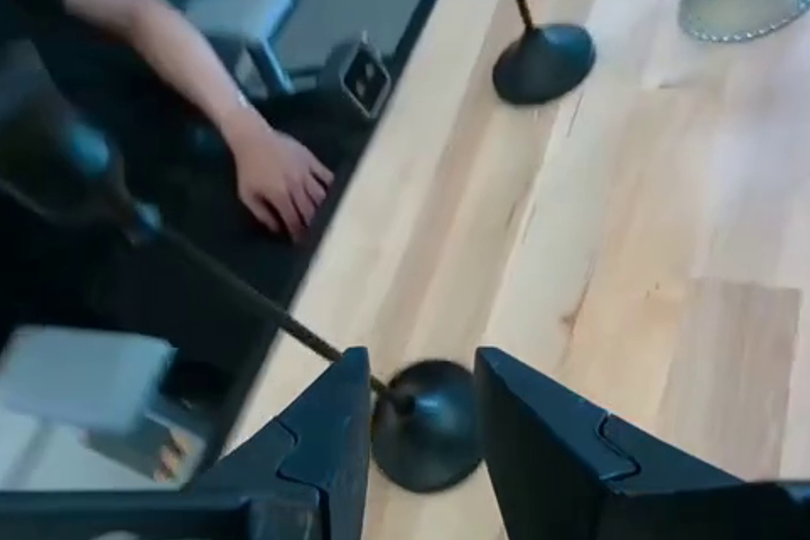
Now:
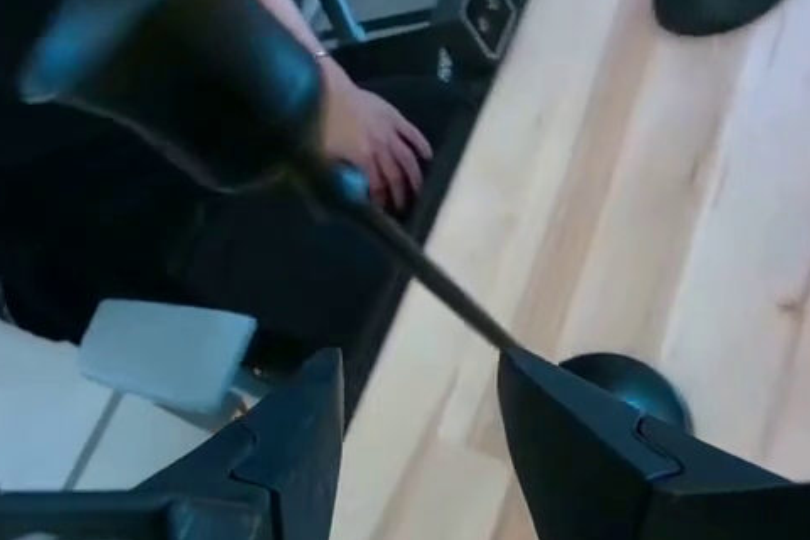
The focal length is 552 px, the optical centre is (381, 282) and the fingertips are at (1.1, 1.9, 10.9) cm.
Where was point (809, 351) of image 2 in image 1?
[578, 354]
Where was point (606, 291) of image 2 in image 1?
[444, 308]
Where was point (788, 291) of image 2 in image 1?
[567, 307]
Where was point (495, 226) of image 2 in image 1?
[363, 257]
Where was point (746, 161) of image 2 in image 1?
[548, 206]
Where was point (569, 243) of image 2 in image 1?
[419, 270]
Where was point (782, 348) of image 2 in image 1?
[560, 352]
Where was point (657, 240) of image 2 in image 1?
[482, 268]
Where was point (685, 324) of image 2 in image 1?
[496, 335]
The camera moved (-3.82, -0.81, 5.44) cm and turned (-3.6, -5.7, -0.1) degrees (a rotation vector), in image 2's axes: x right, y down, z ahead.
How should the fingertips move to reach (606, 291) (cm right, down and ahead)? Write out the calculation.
Match in image 1: (444, 308)
Lens distortion: small
With the camera's turn undone = (444, 308) rotated by (3.6, 5.7, 0.1) degrees = (500, 274)
Parallax in x = 500 − 606 = -106 px
Pixels from centre = 500 − 381 = 119 px
Depth = (focal length × move right − pixels from centre × move ahead) / parallax = (552 × (-3.82) − 119 × 5.44) / (-106) = (-2108.64 − 647.36) / (-106) = -2756 / (-106) = 26.0 cm
Right of the camera = (x − centre x) × depth / focal length = (606 − 381) × 26.0 / 552 = 10.6 cm
Down from the camera = (y − centre y) × depth / focal length = (291 − 282) × 26.0 / 552 = 0.4 cm
Offset = (right, down, depth) − fingertips = (10.6, 0.4, 26.0) − (1.1, 1.9, 10.9) = (9.5, -1.5, 15.1) cm
Would closing now pinch that exact spot? no
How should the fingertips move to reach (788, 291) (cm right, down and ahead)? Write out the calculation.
Match in image 1: (567, 307)
Lens distortion: small
With the camera's turn undone = (567, 307) rotated by (3.6, 5.7, 0.1) degrees = (630, 273)
Parallax in x = 630 − 788 = -158 px
Pixels from centre = 630 − 381 = 249 px
Depth = (focal length × move right − pixels from centre × move ahead) / parallax = (552 × (-3.82) − 249 × 5.44) / (-158) = (-2108.64 − 1354.56) / (-158) = -3463.2 / (-158) = 21.9 cm
Right of the camera ≈ 16.4 cm
Down from the camera ≈ 0.3 cm
Offset = (right, down, depth) − fingertips = (16.4, 0.3, 21.9) − (1.1, 1.9, 10.9) = (15.3, -1.6, 11.0) cm
Would closing now pinch that exact spot? no
